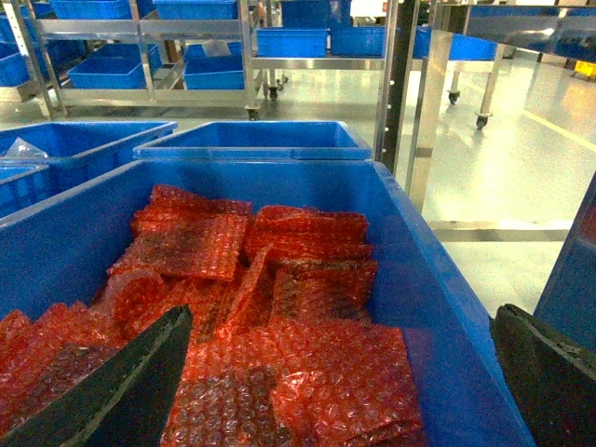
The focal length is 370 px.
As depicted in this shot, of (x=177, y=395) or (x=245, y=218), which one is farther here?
(x=245, y=218)

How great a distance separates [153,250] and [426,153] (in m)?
0.595

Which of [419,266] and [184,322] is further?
[419,266]

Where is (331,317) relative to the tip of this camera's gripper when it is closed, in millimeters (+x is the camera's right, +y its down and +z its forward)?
(19, 62, 268)

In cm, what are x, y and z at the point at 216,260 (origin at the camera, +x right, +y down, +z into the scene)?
(-9.2, 3.0, 39.2)

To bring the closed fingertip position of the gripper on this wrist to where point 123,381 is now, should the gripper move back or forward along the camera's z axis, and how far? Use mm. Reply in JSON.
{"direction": "back", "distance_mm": 32}

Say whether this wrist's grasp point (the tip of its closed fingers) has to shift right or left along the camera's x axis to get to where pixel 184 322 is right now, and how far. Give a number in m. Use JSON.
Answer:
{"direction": "left", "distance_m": 0.039}

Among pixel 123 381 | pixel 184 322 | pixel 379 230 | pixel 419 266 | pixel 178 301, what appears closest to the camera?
pixel 123 381

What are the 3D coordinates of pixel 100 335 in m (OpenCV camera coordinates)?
(-0.151, 0.078, 0.277)

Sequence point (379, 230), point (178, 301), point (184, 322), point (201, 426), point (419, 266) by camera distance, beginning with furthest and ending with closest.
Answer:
point (379, 230)
point (178, 301)
point (419, 266)
point (201, 426)
point (184, 322)

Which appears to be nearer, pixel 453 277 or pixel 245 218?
pixel 453 277

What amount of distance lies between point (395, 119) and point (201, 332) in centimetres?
61.8

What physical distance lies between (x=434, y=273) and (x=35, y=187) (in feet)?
1.663

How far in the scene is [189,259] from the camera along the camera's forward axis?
0.398 meters

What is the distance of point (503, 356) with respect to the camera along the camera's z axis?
0.315 feet

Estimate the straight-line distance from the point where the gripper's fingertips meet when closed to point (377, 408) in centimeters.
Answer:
14.7

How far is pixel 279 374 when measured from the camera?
0.242m

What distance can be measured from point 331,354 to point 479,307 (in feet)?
0.340

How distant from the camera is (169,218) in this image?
474 millimetres

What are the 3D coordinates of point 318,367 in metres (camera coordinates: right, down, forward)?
(0.010, 0.088, 0.243)

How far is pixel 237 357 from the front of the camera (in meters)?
0.261

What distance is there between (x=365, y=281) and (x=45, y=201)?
1.103 ft

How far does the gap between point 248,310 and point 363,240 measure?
0.202 m

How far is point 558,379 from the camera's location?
0.256 ft

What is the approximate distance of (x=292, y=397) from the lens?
0.744 ft

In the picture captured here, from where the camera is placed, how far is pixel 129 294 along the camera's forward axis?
0.329 m

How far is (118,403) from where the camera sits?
66 mm
